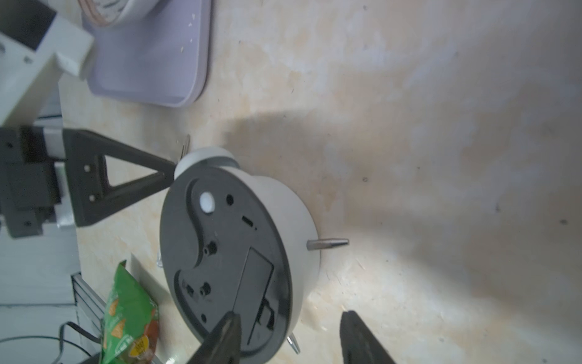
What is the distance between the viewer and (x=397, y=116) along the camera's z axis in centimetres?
11.4

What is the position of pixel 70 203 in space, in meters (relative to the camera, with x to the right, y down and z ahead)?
(-0.153, 0.014, 0.142)

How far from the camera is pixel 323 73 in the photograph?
0.135 m

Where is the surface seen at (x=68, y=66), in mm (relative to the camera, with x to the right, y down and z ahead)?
(-157, -76, 151)

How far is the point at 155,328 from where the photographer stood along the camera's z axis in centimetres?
26.9

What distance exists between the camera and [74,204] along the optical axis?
14.3cm

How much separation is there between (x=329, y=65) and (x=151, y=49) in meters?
0.209

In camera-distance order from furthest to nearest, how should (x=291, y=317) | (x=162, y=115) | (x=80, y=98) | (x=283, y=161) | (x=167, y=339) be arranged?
1. (x=80, y=98)
2. (x=167, y=339)
3. (x=162, y=115)
4. (x=283, y=161)
5. (x=291, y=317)

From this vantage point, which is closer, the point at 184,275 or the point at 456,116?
the point at 456,116

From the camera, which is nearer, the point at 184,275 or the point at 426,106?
the point at 426,106

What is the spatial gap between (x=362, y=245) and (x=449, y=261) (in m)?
0.044

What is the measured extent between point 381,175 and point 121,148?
18.8 cm

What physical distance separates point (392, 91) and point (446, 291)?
0.103 meters

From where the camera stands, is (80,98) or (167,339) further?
(80,98)

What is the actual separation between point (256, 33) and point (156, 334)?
35.8 centimetres

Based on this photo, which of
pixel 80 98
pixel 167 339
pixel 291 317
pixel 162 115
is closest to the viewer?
pixel 291 317

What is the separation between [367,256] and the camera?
5.00 inches

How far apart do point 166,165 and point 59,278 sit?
572mm

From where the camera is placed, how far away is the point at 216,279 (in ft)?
0.397

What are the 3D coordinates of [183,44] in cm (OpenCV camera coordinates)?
(-10.0, -11.9, 20.1)

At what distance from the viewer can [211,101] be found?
194 millimetres

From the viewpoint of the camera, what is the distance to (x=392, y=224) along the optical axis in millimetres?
118

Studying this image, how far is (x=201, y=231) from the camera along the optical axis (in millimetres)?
127
